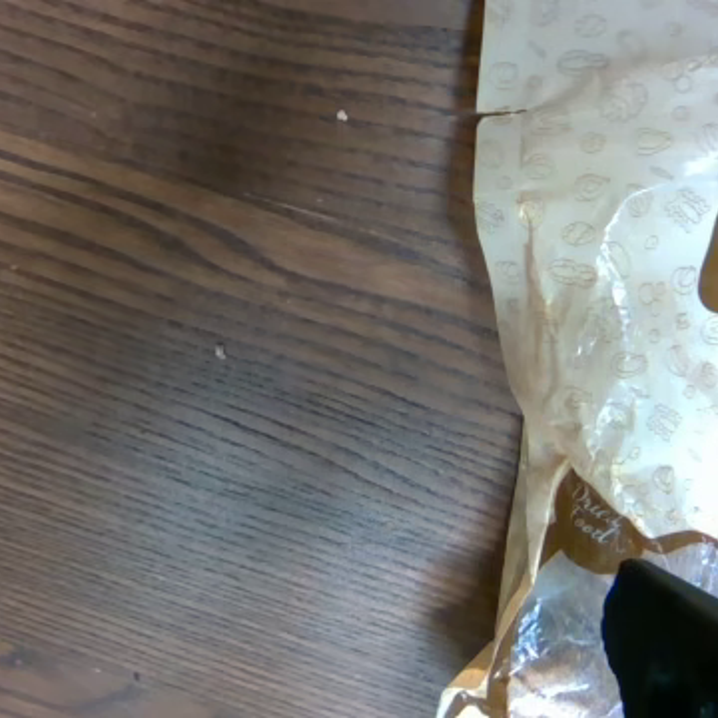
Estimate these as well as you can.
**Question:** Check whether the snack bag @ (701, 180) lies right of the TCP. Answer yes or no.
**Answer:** yes

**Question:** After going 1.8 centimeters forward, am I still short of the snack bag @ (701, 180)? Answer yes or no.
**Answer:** yes

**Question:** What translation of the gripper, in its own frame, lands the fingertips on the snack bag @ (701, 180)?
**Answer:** 7.2 centimeters to the right, then 5.1 centimeters up, then 4.3 centimeters forward

